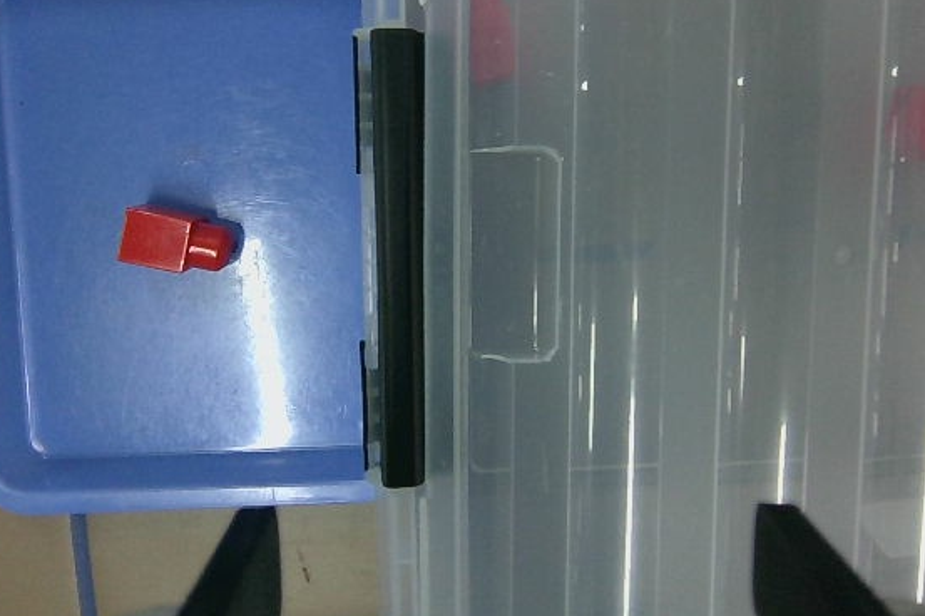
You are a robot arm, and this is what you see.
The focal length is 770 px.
**Up or down, in the image from the gripper's camera, to point the fingers at the blue tray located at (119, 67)? Answer in JSON.**
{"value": "up"}

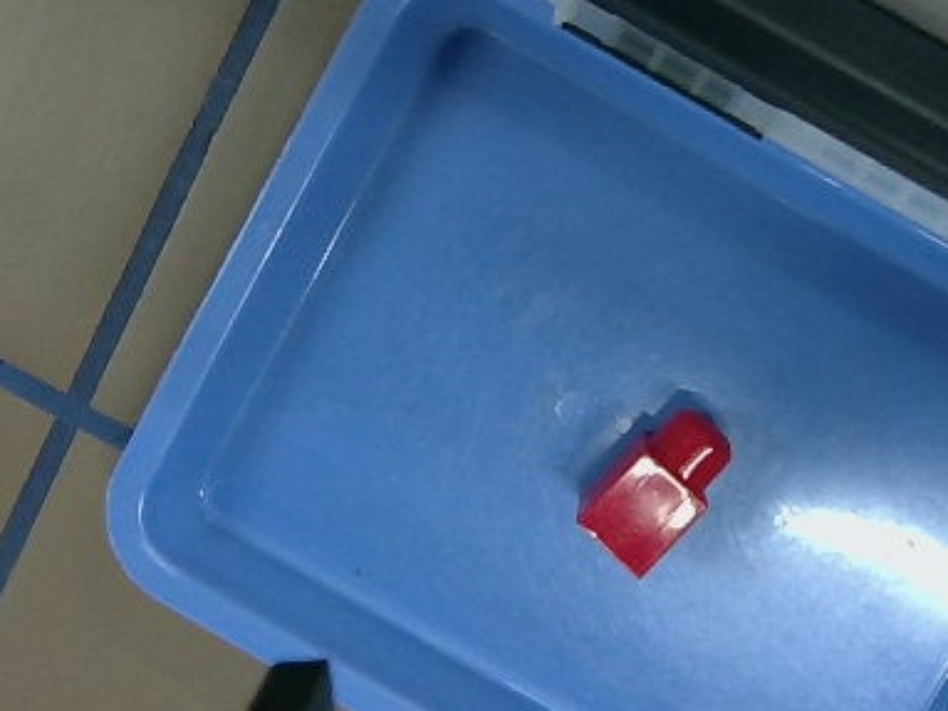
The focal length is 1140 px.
**Up or down, in the image from the gripper's camera, to point the fingers at the blue tray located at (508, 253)? Answer in JSON.**
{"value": "up"}

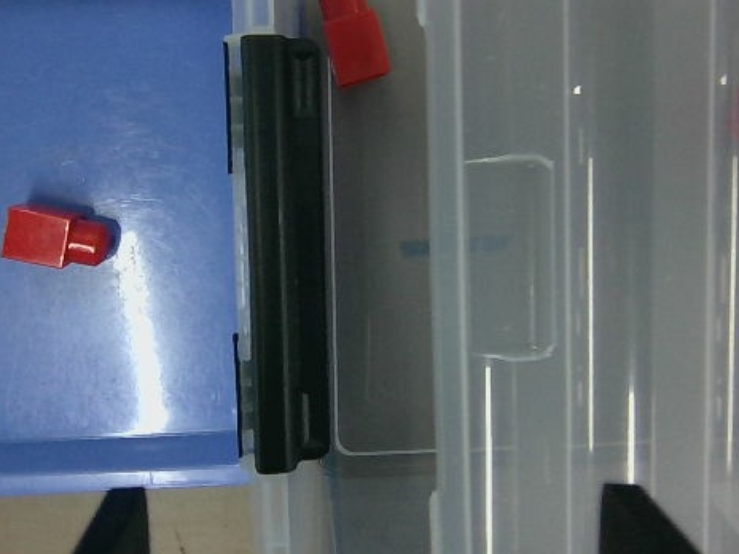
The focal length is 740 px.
**Up or down, in the image from the gripper's camera, to point the fingers at the blue tray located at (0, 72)? Answer in JSON.**
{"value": "up"}

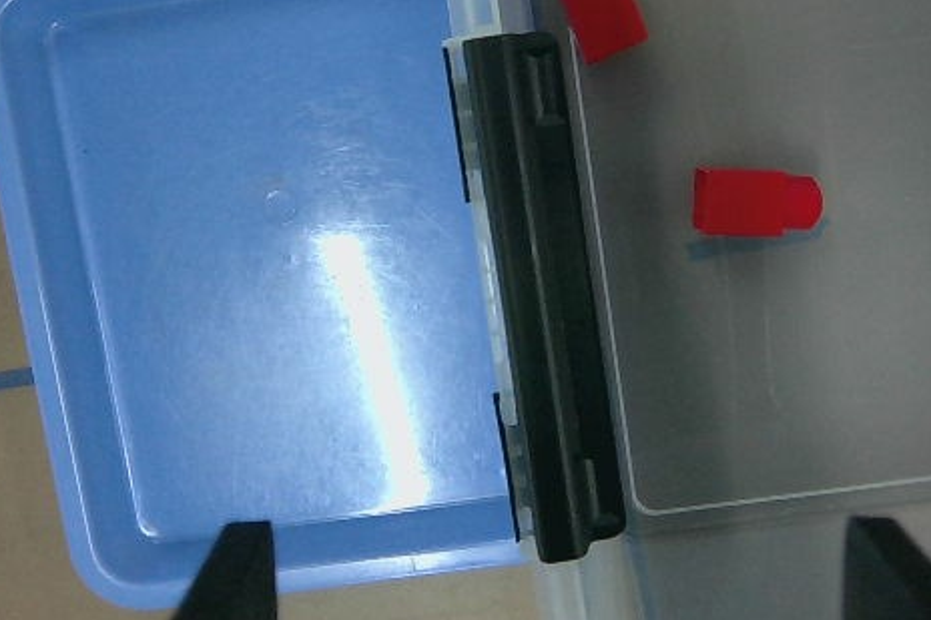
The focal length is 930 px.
**Up or down, in the image from the gripper's camera, to point the fingers at the blue tray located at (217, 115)? Answer in JSON.**
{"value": "up"}

